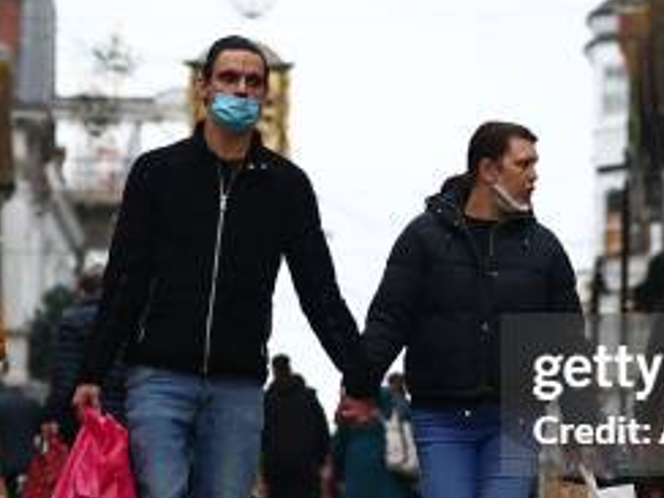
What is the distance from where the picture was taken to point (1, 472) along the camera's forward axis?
36095mm

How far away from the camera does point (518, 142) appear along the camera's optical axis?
13261 mm

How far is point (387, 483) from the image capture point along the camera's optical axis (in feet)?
110

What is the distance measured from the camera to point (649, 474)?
2043 centimetres

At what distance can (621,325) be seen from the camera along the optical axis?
42.3 meters

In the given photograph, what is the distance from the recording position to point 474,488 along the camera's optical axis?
13.2 m

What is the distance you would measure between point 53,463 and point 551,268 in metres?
1.65

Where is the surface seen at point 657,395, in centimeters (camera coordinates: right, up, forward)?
(144, -65, 1967)

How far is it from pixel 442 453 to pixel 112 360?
1.05 m

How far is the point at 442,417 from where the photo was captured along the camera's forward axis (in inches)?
514

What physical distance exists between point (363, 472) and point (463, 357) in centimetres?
2044

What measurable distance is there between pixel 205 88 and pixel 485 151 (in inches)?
38.8

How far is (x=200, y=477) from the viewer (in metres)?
12.8

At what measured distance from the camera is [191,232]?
12.8 meters

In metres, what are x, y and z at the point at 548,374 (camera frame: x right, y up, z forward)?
(0.65, -0.37, 13.25)

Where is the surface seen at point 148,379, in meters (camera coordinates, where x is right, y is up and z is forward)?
(-0.53, -0.37, 12.73)
